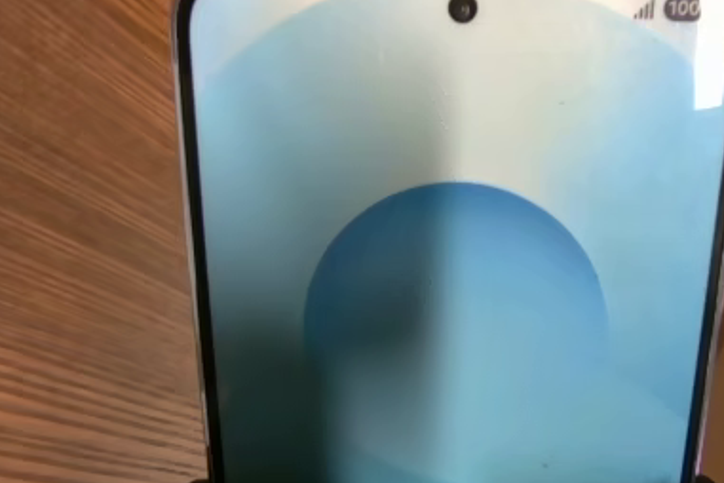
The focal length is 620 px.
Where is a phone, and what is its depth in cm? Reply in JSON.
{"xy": [462, 120], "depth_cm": 7.8}
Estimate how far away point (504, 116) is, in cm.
7.8
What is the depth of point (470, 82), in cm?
7.7
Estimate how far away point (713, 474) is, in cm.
78.9
